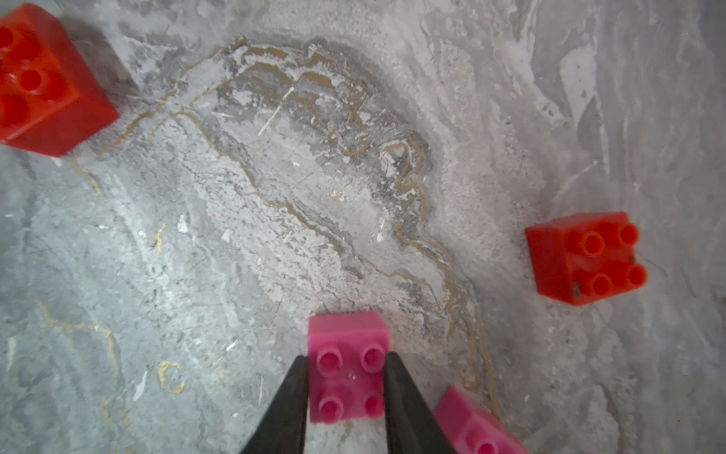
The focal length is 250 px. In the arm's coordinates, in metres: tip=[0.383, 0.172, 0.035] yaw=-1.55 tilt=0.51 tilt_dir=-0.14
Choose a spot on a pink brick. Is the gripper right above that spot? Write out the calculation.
Pink brick: at (347, 337)
Spot straight below the gripper: (350, 368)
Gap right in the image ≈ -0.002 m
Gap up in the image ≈ 0.012 m
Image right, in the arm's axes = (cos(yaw), sin(yaw)) = (cos(-1.55), sin(-1.55)) = (0.021, -1.000)
Image up, in the arm's axes = (-sin(yaw), cos(yaw)) = (1.000, 0.021)
Move = gap right × image right + gap up × image up = -0.002 × (0.021, -1.000) + 0.012 × (1.000, 0.021) = (0.012, 0.002) m
Goal = tip + move = (0.383, 0.172) + (0.012, 0.002) = (0.395, 0.174) m
Length of the move = √(0.012² + 0.002²) = 0.012 m
Lined up (within 0.02 m)? 0.012 < 0.02, so yes
